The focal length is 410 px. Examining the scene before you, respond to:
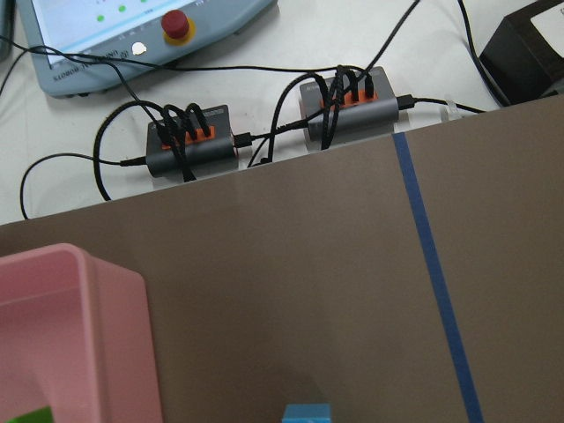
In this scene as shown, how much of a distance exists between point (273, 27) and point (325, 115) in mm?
179

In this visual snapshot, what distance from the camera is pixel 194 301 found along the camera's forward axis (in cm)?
31.8

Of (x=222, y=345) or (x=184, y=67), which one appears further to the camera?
(x=184, y=67)

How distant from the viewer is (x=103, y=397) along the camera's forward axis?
0.708ft

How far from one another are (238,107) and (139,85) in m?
0.126

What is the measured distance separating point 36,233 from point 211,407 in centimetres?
20.1

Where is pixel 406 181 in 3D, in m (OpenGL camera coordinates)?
(0.098, 0.023, -0.323)

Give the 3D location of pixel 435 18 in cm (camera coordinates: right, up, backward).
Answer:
(17.5, 22.0, -46.8)

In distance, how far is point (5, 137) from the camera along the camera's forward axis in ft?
1.612

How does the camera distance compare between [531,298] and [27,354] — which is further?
[27,354]

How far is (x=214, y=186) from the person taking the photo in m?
0.337

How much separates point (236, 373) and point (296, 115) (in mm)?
281

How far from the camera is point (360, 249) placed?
0.315 metres

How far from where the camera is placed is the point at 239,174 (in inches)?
13.28

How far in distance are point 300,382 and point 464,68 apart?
372 millimetres

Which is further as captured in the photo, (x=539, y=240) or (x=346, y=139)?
(x=346, y=139)

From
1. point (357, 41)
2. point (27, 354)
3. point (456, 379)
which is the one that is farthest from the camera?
point (357, 41)

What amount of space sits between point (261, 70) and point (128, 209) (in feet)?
0.775

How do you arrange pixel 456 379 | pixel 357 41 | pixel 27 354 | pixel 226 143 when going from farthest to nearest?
pixel 357 41, pixel 226 143, pixel 27 354, pixel 456 379

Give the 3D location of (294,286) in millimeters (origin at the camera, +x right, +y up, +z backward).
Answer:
(9, -59, -314)

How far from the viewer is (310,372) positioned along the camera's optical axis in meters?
0.299

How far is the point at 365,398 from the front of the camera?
29.2cm

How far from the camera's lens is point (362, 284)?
0.309 m
